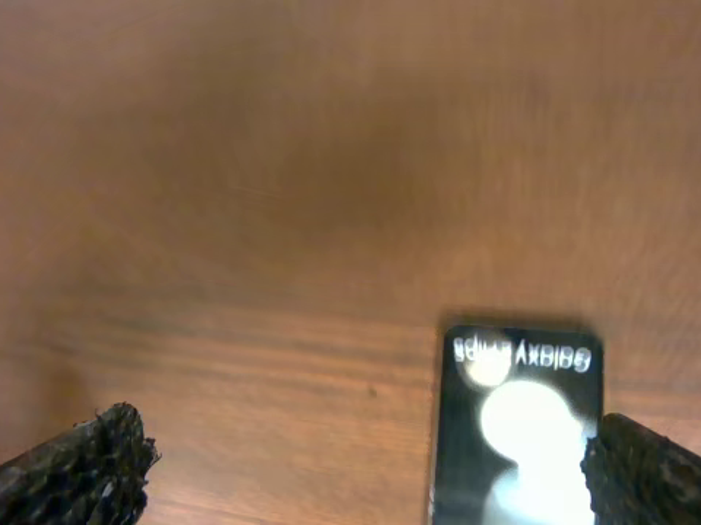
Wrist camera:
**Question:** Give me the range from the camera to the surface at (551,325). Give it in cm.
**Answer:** Approximately 21.8 centimeters.

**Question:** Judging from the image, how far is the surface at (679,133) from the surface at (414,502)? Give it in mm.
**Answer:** ~216 millimeters

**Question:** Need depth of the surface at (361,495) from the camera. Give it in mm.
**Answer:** 228 millimeters, roughly.

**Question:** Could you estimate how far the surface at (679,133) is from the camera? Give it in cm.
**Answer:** 21.7 centimeters or so.

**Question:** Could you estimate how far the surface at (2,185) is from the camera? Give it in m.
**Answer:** 0.338 meters, roughly.

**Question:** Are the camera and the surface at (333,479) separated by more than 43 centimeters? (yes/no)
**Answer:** No

